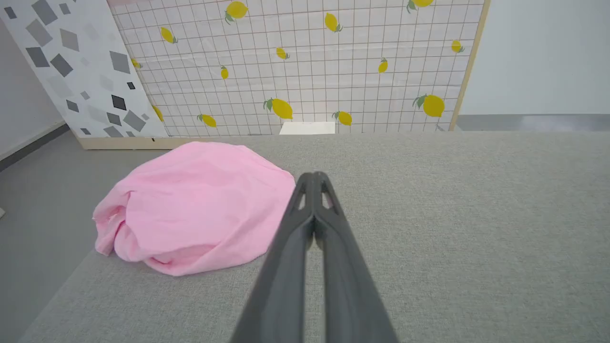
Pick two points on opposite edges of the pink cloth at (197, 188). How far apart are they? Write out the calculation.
Real span ≈ 16.7 cm
Opposite edges: (170, 274), (212, 142)
Span in pixels = √((212 - 170)² + (274 - 142)²) = 139 px
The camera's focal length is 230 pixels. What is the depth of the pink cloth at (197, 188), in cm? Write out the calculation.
Depth = focal length · real span / span in pixels = 230 · 16.7 / 139 = 27.6 cm
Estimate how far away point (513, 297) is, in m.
0.194
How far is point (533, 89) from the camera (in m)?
0.937
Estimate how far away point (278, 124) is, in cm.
101.1
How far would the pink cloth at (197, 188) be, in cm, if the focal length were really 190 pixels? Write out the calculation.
Depth = focal length · real span / span in pixels = 190 · 16.7 / 139 = 22.8 cm
